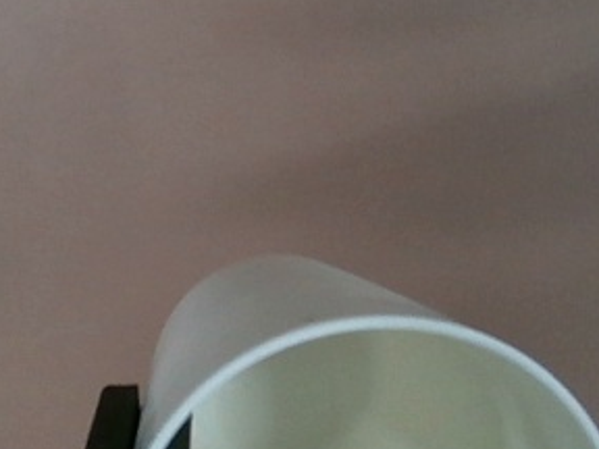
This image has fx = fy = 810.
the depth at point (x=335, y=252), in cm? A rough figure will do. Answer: I'd estimate 48 cm.
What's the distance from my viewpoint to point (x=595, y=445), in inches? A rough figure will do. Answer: It's 6 in away.
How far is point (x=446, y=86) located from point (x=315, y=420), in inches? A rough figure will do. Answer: Close to 11 in.
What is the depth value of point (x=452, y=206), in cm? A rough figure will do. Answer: Maybe 48 cm.
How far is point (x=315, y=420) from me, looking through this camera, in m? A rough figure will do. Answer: Maybe 0.21 m.
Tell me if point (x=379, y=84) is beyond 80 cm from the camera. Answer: Nope.
